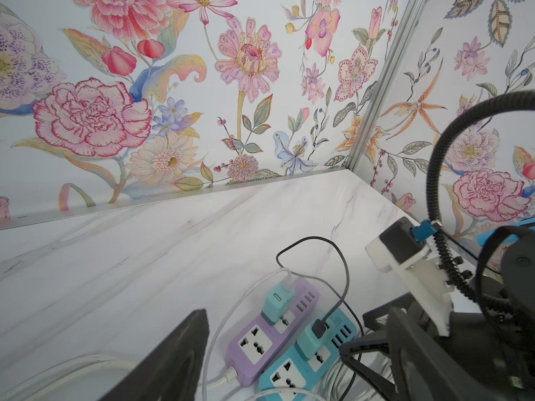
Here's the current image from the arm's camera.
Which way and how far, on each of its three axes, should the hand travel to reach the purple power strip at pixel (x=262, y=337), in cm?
About 4.8cm left, 20.6cm down and 12.5cm forward.
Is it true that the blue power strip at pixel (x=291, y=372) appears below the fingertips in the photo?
Yes.
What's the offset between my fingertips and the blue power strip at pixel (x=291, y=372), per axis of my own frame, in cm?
0.8cm left, 21.8cm down and 9.2cm forward, gripper frame.
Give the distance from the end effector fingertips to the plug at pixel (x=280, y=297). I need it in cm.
My estimate: 22.4cm.
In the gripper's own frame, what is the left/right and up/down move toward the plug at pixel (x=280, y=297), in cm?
Go 2.5cm left and 16.4cm down.
